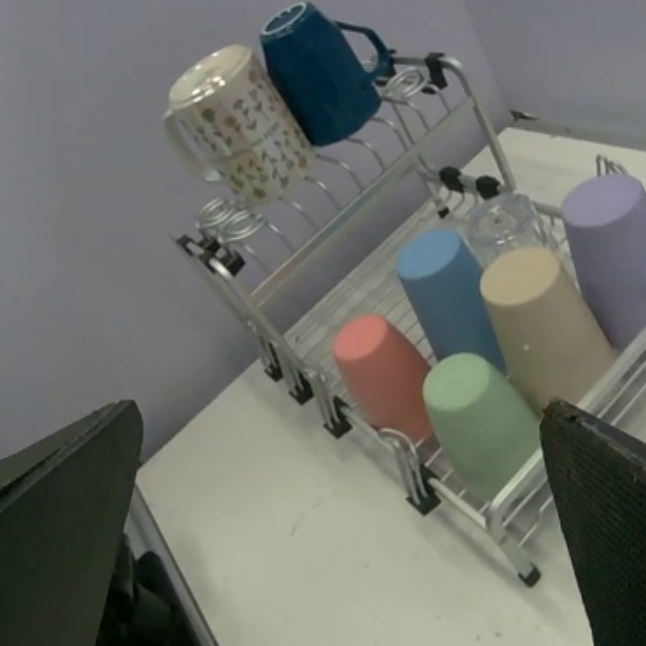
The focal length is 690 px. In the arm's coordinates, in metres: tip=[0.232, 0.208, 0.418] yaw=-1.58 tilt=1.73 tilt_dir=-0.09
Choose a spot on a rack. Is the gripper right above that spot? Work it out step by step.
Rack: at (610, 381)
Where the gripper would land: below the image
Error right in the image ≈ 0.052 m
Error up in the image ≈ 0.247 m
Image right, in the arm's axes = (cos(yaw), sin(yaw)) = (cos(-1.58), sin(-1.58)) = (-0.009, -1.000)
Image up, in the arm's axes = (-sin(yaw), cos(yaw)) = (1.000, -0.009)
Move = error right × image right + error up × image up = 0.052 × (-0.009, -1.000) + 0.247 × (1.000, -0.009) = (0.247, -0.054) m
New position = tip + move = (0.232, 0.208) + (0.247, -0.054) = (0.479, 0.154) m
Length of the move = √(0.247² + (-0.054)²) = 0.253 m
Lined up (within 0.02 m)? 0.253 ≥ 0.02, so no
